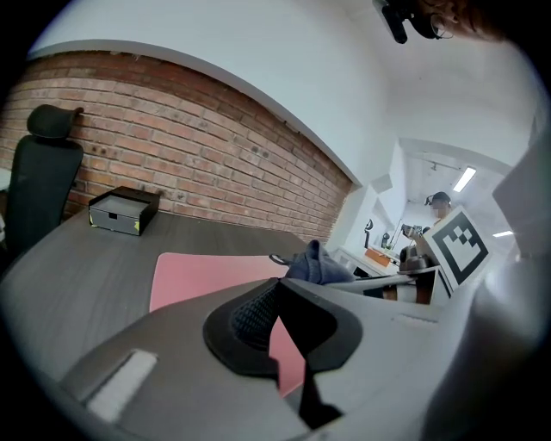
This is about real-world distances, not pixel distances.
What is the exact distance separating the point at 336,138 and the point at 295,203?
54.9 cm

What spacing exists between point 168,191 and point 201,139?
29.0cm

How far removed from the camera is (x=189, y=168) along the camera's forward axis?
523 millimetres

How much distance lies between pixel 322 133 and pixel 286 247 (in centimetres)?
72.1

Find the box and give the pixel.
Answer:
(124, 210)

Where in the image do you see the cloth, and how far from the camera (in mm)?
[318,264], 147 mm

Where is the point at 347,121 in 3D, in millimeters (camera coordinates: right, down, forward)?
(524, -719, 763)

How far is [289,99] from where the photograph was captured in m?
0.51

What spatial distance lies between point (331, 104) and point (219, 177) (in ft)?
2.73

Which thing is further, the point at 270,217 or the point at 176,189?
the point at 270,217

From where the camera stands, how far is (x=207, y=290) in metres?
0.27

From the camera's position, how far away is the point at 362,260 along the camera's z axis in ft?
3.29

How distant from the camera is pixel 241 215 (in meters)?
0.76

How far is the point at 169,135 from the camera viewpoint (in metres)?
0.42

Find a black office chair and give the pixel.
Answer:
(43,182)

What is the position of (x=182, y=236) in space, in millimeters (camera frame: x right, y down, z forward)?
(-351, 67, 423)

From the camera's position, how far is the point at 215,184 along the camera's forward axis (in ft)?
2.03

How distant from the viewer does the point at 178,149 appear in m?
0.46

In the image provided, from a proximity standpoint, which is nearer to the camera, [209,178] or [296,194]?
[209,178]

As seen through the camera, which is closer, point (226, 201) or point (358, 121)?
point (226, 201)
